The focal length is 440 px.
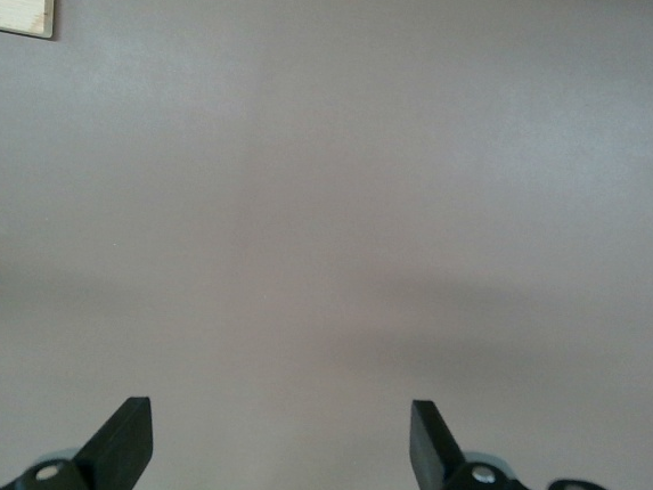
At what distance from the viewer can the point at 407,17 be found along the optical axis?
1.618 ft

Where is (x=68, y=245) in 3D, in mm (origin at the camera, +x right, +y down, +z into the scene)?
(-312, 1, 523)

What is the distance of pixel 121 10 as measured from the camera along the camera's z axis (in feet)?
1.558

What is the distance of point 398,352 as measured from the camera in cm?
57.6

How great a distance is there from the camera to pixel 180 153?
50.9cm

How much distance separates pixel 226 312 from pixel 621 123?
1.743ft

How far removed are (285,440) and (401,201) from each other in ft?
1.166

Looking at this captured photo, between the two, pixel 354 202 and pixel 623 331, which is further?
pixel 623 331

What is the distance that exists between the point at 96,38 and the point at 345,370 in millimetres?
493

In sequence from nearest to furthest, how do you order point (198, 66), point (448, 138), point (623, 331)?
point (198, 66)
point (448, 138)
point (623, 331)

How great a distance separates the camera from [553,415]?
1.994 feet

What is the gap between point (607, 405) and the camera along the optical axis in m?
0.609

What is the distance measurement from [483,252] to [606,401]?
285 millimetres

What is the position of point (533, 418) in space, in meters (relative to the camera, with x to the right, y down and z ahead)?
(0.285, 0.239, 0.607)

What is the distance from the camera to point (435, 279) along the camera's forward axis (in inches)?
21.99

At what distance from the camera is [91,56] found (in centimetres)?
48.2

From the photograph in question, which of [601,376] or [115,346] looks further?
[601,376]

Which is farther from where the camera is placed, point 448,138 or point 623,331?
point 623,331

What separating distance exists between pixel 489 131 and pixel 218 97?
0.318 metres

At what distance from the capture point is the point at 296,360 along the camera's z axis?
571 millimetres

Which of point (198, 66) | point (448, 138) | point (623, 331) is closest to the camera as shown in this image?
point (198, 66)

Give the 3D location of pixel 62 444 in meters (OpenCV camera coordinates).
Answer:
(-0.357, 0.270, 0.577)

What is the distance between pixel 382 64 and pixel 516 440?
1.736ft
